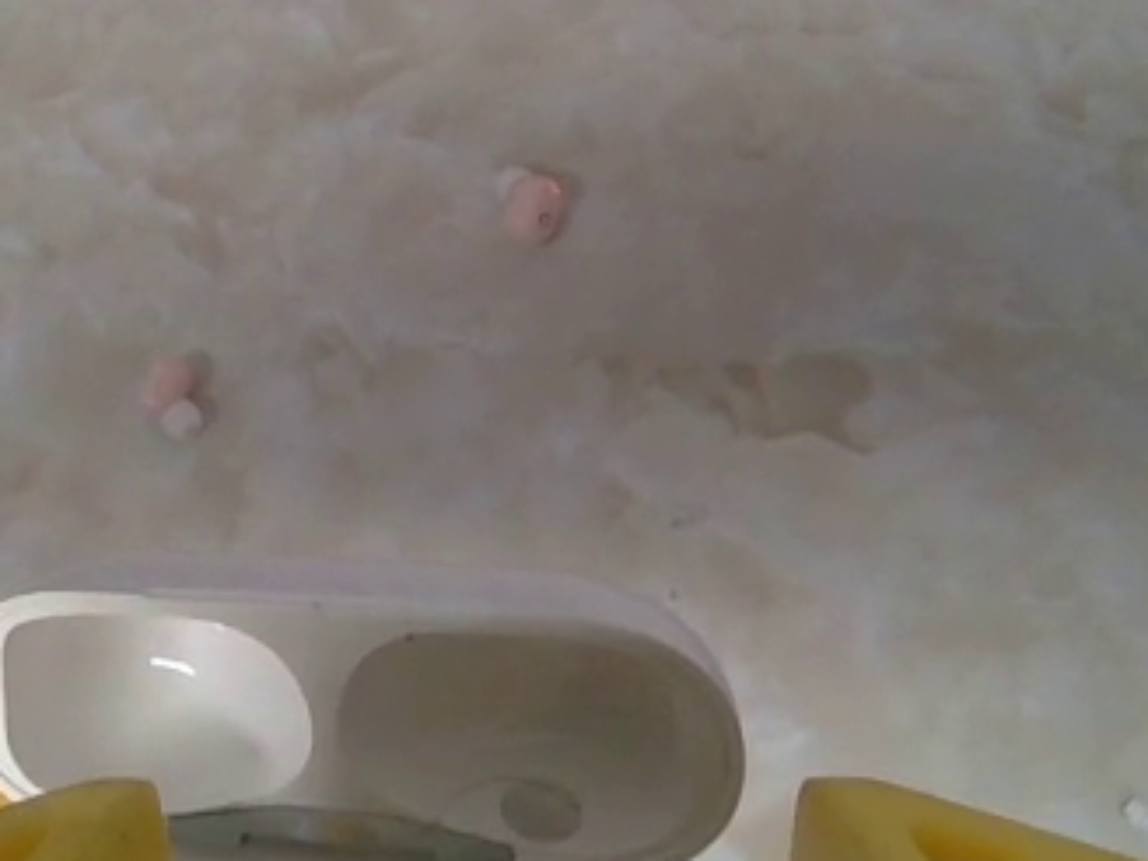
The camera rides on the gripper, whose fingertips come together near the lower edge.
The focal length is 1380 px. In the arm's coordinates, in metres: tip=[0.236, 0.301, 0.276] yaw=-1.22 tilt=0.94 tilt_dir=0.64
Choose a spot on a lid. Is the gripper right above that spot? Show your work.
Lid: at (544, 715)
Going straight down, the gripper lands at: (511, 853)
Offset right in the picture: about 0.004 m
Offset up in the picture: about 0.009 m
Picture right, in the arm's axes = (cos(yaw), sin(yaw)) = (cos(-1.22), sin(-1.22)) = (0.344, -0.939)
Picture up, in the arm's axes = (-sin(yaw), cos(yaw)) = (0.939, 0.344)
Move = offset right * picture right + offset up * picture up = 0.004 * (0.344, -0.939) + 0.009 * (0.939, 0.344) = (0.010, -0.001) m
Goal = tip + move = (0.236, 0.301) + (0.010, -0.001) = (0.246, 0.300) m
Length of the move = sqrt(0.010^2 + (-0.001)^2) = 0.010 m
Lined up (within 0.02 m)? 0.010 < 0.02, so yes
